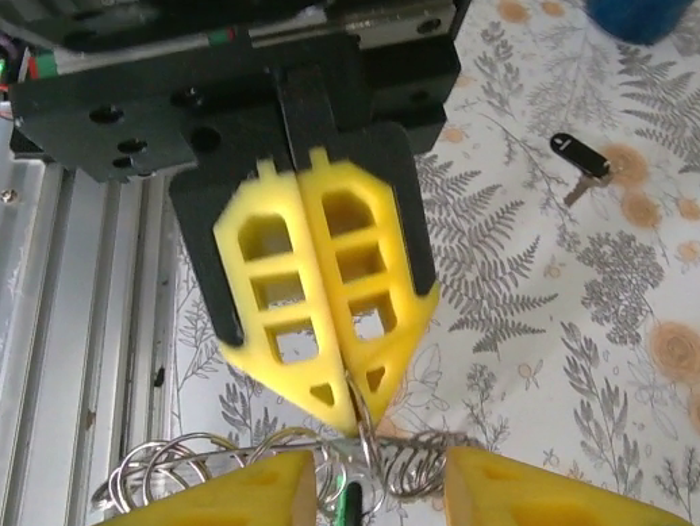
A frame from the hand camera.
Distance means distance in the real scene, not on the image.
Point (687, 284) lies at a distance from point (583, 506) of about 34 cm.
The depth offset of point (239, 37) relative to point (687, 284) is -23 cm.
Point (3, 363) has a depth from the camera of 29 cm.
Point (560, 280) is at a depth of 34 cm.
